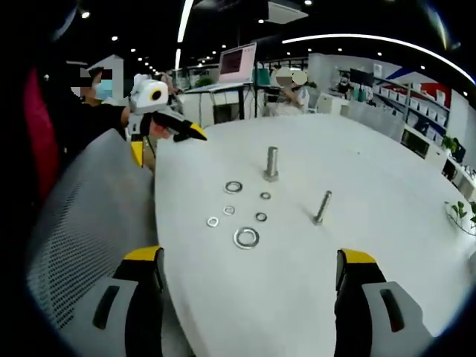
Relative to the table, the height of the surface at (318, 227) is 0.0 centimeters.
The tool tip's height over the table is 7.8 centimeters.
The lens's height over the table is 20.6 centimeters.
